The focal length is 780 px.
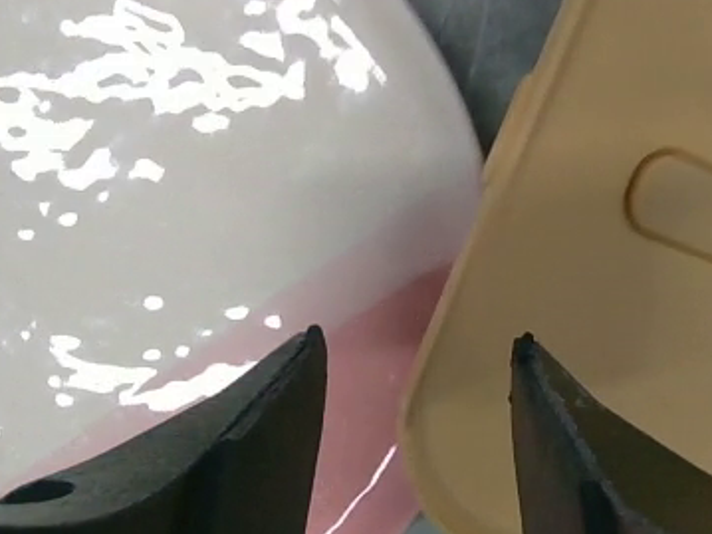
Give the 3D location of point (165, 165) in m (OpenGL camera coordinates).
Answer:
(-0.042, 0.023, -0.180)

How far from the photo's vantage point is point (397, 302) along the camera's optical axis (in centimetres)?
18.4

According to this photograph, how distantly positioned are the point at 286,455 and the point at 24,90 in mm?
108

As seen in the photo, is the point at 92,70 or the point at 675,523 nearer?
the point at 675,523

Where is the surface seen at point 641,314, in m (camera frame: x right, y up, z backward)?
(0.067, -0.011, -0.177)

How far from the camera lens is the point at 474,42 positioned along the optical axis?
17.8cm

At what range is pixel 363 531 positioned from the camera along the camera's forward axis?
197 millimetres

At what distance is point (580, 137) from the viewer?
0.533ft

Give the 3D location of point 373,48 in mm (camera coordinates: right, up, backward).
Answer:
(4, 47, -169)

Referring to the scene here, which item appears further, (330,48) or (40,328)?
(40,328)

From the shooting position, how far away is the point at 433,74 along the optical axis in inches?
6.55

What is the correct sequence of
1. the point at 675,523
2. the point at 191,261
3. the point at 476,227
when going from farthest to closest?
the point at 191,261
the point at 476,227
the point at 675,523

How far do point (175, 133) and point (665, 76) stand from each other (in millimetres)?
109

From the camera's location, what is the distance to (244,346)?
7.46 inches

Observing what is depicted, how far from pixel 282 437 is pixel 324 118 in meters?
0.083

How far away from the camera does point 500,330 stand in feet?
0.568

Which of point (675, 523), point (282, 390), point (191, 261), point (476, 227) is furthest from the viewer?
point (191, 261)

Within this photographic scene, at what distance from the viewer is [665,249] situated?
0.173 m

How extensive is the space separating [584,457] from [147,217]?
126 mm

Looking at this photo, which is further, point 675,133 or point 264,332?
point 264,332

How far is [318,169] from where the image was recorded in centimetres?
17.8

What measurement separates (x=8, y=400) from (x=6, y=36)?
3.32 inches

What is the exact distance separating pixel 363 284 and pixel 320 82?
0.047 metres
